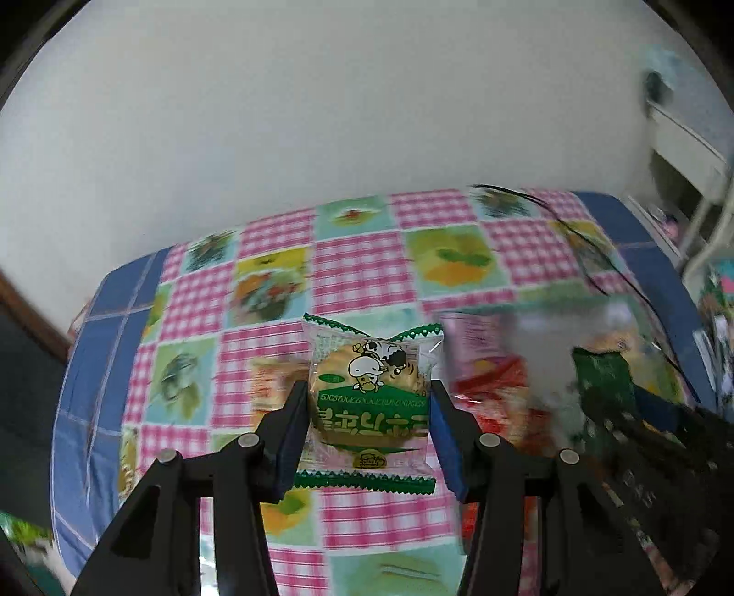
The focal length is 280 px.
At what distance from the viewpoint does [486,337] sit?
0.24 meters

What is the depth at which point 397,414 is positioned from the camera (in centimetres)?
9.8

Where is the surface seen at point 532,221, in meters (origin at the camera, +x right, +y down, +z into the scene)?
(0.256, -0.144, 0.363)

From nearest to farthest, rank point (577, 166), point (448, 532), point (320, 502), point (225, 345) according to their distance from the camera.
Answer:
point (448, 532) < point (320, 502) < point (225, 345) < point (577, 166)

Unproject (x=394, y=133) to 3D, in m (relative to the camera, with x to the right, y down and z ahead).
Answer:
(0.042, -0.268, 0.352)

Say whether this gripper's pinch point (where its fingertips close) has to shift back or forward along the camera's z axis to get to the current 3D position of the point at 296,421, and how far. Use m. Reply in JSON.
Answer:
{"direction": "back", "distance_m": 0.045}

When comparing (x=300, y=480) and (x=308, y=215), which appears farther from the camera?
(x=308, y=215)

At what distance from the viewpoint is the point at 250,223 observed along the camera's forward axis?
0.43 meters

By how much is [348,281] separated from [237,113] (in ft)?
1.01

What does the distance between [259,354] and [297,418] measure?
23.2 cm

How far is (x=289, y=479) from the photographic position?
7.1 centimetres

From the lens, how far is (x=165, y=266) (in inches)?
16.22

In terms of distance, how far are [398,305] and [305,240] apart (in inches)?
6.75

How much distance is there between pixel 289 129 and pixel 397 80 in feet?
0.56

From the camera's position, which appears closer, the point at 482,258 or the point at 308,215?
the point at 482,258

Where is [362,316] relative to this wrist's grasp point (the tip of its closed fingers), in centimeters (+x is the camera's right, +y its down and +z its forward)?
(-0.4, -3.3, 17.9)

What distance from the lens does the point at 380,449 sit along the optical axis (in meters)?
0.10

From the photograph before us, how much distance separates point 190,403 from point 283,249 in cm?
24.2

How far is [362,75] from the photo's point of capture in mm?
284

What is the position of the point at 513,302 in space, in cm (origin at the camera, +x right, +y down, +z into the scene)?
(15.8, -1.3, 27.3)

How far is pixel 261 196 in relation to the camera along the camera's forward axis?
1.338 feet

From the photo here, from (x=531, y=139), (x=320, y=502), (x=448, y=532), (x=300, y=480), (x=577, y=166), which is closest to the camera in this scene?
(x=300, y=480)

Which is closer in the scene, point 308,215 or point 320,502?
point 320,502

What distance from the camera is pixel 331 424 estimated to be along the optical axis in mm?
97

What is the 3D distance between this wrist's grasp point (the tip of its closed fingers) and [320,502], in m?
0.16

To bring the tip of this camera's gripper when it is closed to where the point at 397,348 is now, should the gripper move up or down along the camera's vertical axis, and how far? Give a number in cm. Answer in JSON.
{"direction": "up", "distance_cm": 2.2}

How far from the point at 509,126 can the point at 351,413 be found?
0.48 meters
